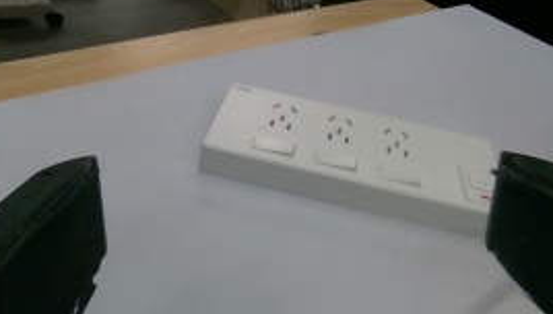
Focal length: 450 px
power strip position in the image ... (345, 153)
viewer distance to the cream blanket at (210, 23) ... no cream blanket in this image
